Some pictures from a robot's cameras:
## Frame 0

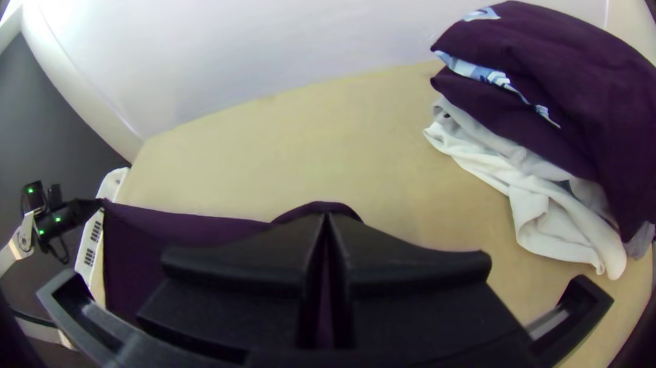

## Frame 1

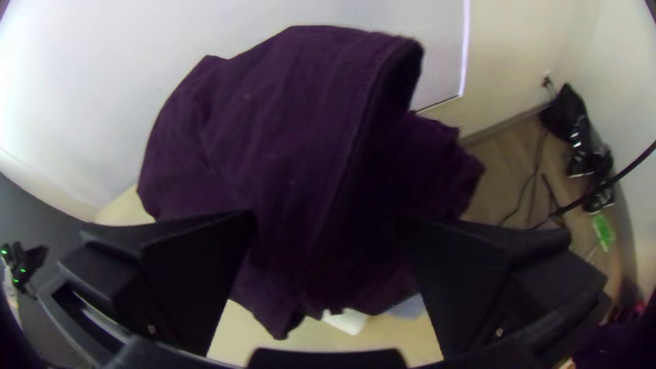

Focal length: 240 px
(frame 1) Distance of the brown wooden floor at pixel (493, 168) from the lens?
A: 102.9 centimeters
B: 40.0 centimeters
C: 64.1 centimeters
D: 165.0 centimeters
A
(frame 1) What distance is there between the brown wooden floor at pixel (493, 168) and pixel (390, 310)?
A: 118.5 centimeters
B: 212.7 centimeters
A
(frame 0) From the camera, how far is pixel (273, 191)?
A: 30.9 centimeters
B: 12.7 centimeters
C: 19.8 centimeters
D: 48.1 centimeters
A
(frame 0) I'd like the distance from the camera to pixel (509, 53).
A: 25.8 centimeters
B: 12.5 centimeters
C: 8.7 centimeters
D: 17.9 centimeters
B
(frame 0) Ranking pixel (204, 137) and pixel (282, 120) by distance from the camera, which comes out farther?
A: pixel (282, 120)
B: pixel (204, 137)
B
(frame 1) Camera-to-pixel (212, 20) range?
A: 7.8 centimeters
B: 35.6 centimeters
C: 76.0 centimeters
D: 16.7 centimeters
B
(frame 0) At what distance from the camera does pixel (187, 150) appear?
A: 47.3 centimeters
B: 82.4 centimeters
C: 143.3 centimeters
A
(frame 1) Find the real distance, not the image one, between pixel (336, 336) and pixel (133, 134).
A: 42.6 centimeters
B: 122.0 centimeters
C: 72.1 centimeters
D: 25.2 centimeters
C
